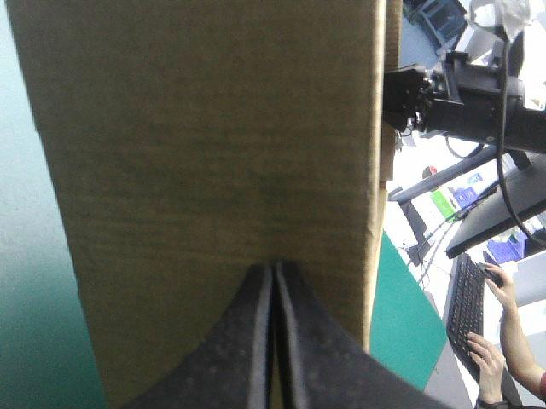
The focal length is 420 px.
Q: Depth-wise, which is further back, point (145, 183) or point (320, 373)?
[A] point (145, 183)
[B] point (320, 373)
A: A
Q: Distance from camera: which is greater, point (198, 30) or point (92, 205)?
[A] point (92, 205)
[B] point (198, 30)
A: A
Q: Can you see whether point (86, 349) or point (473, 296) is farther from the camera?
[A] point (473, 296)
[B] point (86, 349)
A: A
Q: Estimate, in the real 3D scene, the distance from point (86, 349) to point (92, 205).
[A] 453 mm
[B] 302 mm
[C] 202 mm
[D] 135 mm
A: B
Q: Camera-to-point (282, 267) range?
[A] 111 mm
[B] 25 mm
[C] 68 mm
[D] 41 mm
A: A
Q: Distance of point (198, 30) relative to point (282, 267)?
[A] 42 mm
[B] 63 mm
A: B
